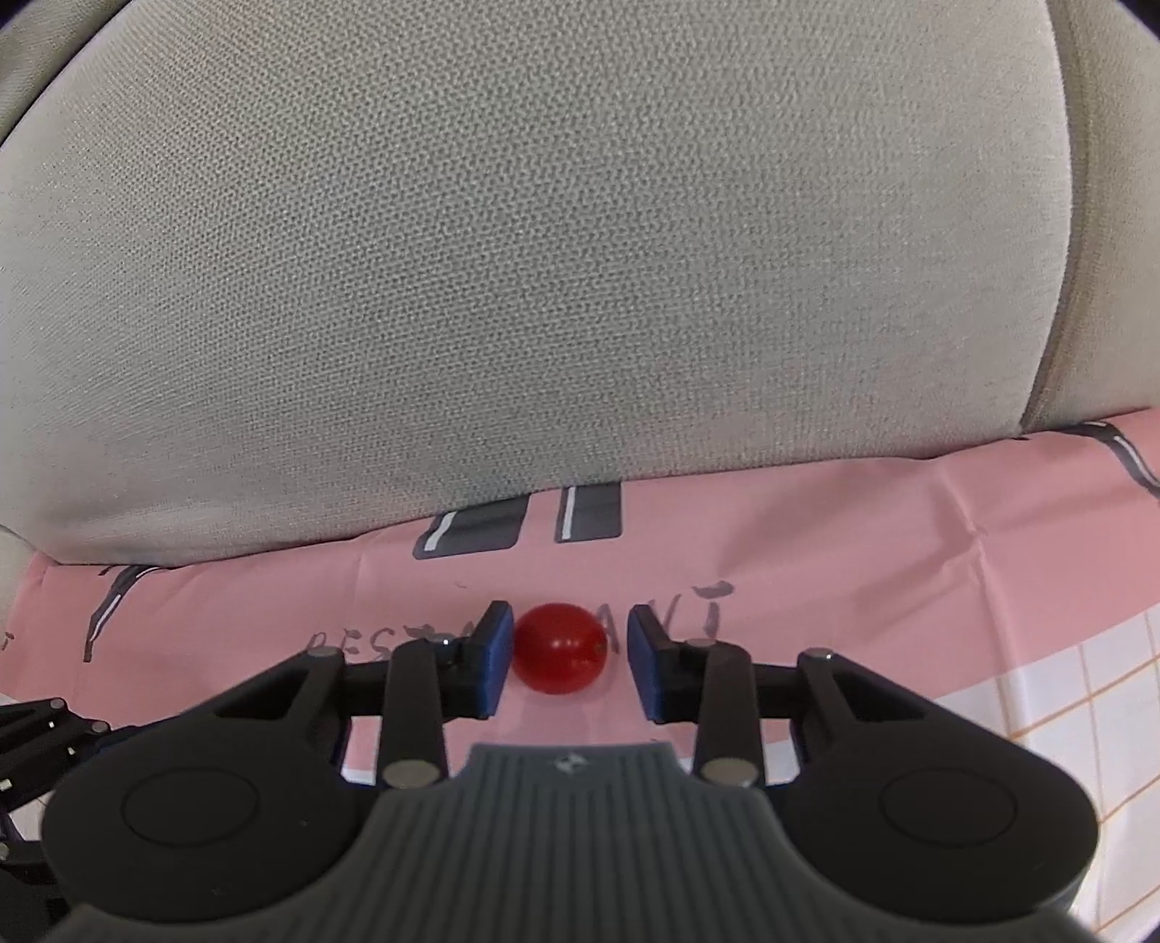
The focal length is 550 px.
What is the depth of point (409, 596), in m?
0.199
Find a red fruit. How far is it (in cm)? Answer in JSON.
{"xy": [560, 648], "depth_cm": 15.8}
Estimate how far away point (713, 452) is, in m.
0.196
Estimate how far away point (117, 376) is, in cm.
17.8
